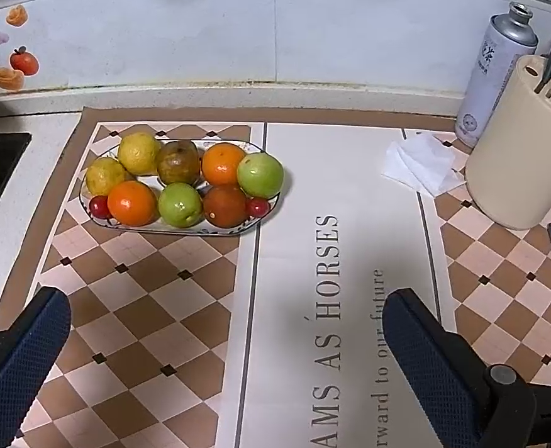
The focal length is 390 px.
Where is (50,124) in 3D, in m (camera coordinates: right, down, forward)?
(-0.413, -0.177, 0.612)

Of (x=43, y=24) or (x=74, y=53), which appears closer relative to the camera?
(x=43, y=24)

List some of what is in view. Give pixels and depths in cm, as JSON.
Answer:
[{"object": "oval plate", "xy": [101, 221], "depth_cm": 47.4}, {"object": "utensil holder", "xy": [524, 156], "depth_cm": 41.6}]

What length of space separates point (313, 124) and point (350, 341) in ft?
1.144

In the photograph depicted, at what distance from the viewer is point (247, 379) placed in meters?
0.400

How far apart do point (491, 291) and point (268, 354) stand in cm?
30.0

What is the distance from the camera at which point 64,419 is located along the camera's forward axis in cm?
35.6

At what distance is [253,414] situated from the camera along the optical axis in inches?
14.90

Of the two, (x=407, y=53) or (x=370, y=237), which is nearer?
(x=370, y=237)

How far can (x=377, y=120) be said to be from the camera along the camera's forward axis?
61.7cm

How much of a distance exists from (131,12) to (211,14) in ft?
0.397

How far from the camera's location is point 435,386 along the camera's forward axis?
8.8 cm

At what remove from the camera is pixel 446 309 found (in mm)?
442

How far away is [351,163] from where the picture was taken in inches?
22.26

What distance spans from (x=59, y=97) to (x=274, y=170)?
44.6cm

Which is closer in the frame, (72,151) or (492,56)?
(492,56)

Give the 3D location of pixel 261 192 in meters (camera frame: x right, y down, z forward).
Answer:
(-0.016, -0.038, 0.471)

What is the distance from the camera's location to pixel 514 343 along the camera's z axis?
414 millimetres
